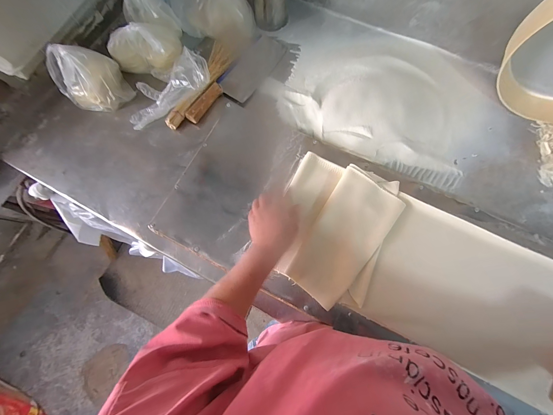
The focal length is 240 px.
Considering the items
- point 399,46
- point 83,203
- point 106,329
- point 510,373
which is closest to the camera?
point 510,373

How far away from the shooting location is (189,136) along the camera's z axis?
60.8 cm

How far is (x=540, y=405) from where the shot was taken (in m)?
0.39

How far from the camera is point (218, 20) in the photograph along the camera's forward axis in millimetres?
608

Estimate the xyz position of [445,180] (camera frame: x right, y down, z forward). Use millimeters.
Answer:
(393, -64, 556)

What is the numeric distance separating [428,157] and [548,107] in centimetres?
34.3

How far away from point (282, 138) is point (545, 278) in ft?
1.88

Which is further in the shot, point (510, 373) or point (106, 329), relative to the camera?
point (106, 329)

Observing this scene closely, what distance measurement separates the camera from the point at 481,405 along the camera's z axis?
246 millimetres

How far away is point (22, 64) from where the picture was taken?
0.58 metres

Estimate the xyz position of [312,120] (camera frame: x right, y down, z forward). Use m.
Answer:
(0.090, -0.216, 0.594)

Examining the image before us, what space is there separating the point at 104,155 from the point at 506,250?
35.16 inches

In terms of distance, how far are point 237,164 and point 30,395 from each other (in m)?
1.60

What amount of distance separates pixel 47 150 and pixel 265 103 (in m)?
0.57

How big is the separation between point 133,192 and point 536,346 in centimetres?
84.1

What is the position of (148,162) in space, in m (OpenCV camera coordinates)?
(-0.314, -0.110, 0.590)

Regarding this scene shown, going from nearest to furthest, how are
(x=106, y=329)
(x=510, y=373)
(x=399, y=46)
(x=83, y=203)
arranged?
1. (x=510, y=373)
2. (x=83, y=203)
3. (x=399, y=46)
4. (x=106, y=329)

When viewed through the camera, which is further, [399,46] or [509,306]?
[399,46]

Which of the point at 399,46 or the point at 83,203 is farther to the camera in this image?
the point at 399,46

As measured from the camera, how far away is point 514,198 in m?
0.54

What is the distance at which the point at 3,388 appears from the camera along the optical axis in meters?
1.16

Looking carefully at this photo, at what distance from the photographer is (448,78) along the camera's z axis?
2.008ft

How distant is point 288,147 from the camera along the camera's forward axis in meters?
0.56
